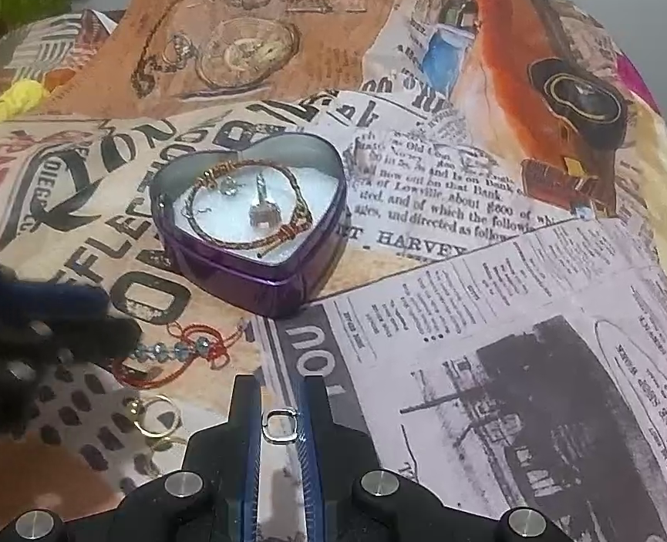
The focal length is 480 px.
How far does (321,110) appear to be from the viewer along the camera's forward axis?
35.9cm

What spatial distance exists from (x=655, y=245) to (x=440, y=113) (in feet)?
0.867

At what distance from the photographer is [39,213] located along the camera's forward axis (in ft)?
0.941

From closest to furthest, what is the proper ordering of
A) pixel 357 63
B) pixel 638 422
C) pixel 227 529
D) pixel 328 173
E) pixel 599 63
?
pixel 227 529 < pixel 638 422 < pixel 328 173 < pixel 357 63 < pixel 599 63

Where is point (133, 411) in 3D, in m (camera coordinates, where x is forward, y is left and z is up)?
(0.179, 0.082, -0.059)

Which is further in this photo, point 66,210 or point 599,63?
point 599,63

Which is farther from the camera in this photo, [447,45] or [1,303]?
[447,45]

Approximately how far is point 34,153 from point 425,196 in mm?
285

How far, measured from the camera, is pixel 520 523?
69 mm

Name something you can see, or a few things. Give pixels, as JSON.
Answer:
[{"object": "small silver rectangular link", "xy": [281, 425]}]

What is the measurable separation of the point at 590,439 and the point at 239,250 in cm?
18.0

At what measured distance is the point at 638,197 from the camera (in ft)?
1.508

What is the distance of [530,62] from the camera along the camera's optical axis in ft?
1.856

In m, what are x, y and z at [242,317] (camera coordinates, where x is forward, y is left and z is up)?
(0.219, 0.042, -0.022)

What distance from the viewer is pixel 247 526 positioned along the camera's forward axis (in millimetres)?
73

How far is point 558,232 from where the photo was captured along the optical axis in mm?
261

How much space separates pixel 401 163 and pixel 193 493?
0.250 m

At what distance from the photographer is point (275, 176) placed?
245 millimetres
